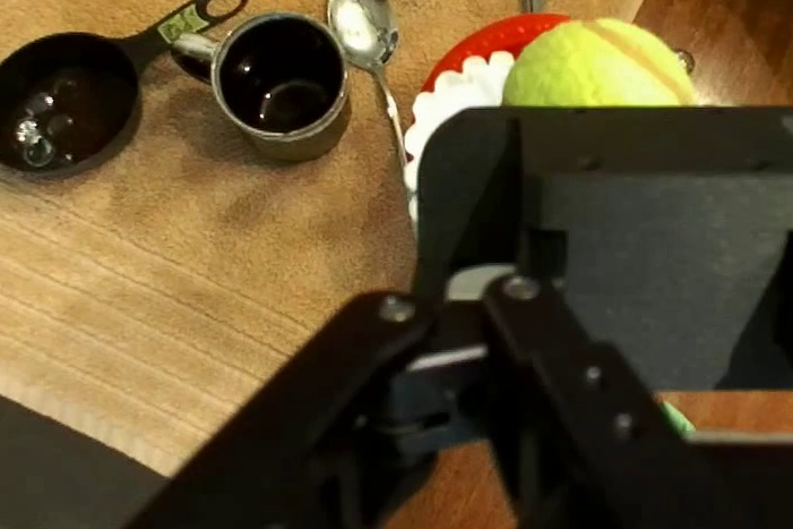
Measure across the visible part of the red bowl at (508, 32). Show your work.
Real span: about 7.8 cm
Opposite edges: (435, 65), (566, 17)
Span in pixels = sqrt((566 - 435)^2 + (65 - 17)^2) = 140 px
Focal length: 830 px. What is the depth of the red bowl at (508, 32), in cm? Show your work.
Depth = focal length * real span / span in pixels = 830 * 7.8 / 140 = 46.2 cm
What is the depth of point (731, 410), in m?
0.532
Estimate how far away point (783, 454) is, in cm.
9.3
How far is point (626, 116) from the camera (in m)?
0.165
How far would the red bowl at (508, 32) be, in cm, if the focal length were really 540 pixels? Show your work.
Depth = focal length * real span / span in pixels = 540 * 7.8 / 140 = 30.1 cm
